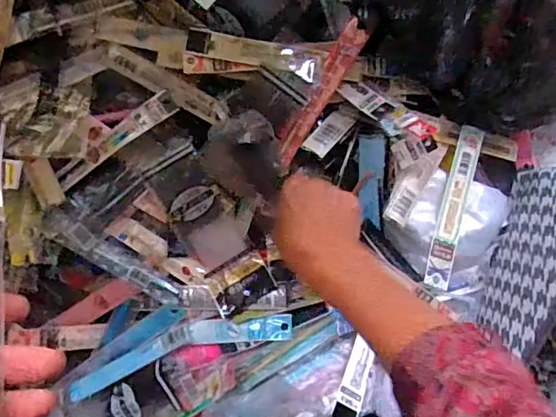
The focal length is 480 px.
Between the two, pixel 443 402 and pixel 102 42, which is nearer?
pixel 443 402

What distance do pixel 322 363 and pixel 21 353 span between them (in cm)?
31.2

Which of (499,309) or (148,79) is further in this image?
(148,79)

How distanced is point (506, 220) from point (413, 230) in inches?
4.43

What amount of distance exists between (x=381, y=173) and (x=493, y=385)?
0.857 feet

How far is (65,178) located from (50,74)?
4.03 inches

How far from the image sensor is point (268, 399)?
1.406 ft

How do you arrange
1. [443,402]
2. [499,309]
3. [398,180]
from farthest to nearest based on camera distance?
[398,180] > [499,309] > [443,402]

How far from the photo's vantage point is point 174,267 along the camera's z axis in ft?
1.646

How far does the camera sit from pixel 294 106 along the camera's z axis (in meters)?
0.483

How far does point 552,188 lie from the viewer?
0.462 m

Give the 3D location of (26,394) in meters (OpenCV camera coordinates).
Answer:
(-0.103, 0.076, 0.197)

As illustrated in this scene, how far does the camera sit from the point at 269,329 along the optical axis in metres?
0.484

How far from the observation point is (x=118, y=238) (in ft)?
1.645

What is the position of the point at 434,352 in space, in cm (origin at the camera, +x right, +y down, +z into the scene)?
(9.4, 8.7, 29.0)

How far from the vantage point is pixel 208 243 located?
0.503m

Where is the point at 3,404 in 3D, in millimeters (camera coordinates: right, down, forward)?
(-112, 80, 196)

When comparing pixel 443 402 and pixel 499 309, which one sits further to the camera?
pixel 499 309

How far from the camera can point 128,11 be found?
48.3 centimetres

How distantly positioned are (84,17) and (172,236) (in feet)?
0.770

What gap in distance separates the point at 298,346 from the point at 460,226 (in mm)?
203

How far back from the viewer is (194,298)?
0.502 metres

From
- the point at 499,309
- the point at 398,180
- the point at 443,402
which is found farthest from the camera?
the point at 398,180
